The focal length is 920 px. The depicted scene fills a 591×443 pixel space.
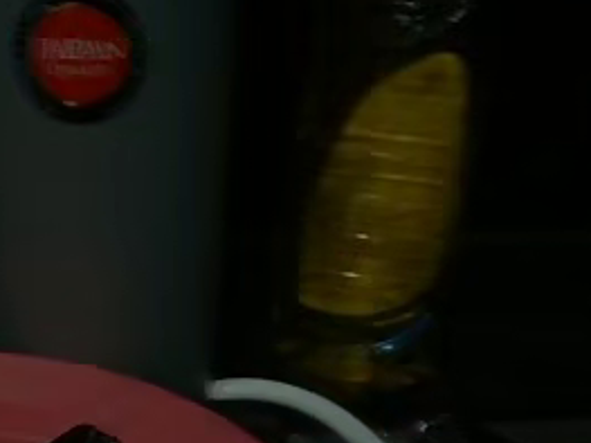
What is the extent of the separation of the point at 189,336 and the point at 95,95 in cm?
11.5

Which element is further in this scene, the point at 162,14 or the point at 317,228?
the point at 317,228

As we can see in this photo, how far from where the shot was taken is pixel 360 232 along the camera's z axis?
0.465 metres

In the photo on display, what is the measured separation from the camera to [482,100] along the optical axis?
18.49 inches

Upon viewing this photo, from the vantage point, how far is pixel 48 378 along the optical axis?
342 millimetres

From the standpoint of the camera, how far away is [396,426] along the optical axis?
1.495ft

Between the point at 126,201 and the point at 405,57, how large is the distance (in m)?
0.167

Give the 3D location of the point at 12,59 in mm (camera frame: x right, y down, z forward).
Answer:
(-100, -58, 319)

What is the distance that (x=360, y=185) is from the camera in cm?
45.9

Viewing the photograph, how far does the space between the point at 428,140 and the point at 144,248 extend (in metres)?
0.168

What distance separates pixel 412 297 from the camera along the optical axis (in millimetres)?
481

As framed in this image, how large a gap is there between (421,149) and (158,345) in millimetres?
169

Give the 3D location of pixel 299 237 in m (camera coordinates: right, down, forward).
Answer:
(0.001, 0.008, 0.462)

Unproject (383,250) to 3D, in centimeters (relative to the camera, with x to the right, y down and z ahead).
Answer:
(4.3, 1.5, 47.0)

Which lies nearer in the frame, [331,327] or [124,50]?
[124,50]

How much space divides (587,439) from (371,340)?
12.5 centimetres

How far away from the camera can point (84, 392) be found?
0.341 metres

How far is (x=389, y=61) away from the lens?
0.445 meters

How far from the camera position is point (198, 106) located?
0.352 metres

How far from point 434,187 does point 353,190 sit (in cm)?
4.1

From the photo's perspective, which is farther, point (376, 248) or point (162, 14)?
point (376, 248)
